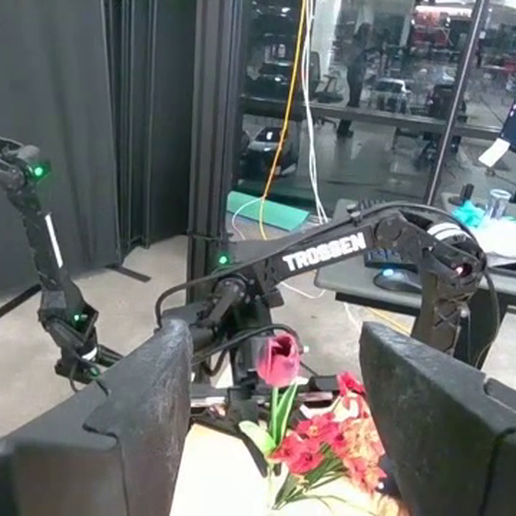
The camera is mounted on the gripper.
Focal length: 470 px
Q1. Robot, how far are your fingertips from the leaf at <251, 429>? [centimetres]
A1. 41.8 cm from the fingertips.

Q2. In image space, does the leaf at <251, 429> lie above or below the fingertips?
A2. The leaf at <251, 429> appears below the fingertips in the image.

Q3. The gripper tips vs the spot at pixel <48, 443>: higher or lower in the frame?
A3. In the frame, the gripper tips appear higher than the spot at pixel <48, 443>.

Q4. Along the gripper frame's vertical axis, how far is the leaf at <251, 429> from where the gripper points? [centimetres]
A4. Go 28.9 cm down.

